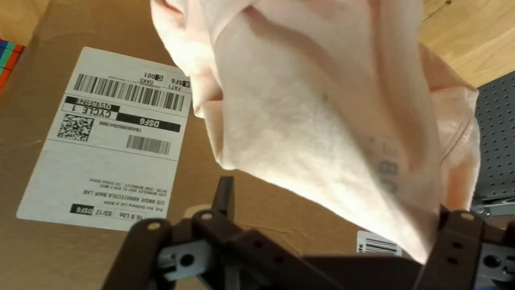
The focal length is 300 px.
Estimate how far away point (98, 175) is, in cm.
23.2
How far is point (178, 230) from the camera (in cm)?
11.4
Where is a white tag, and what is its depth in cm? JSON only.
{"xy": [101, 182], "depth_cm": 23.1}
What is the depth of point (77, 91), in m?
0.25
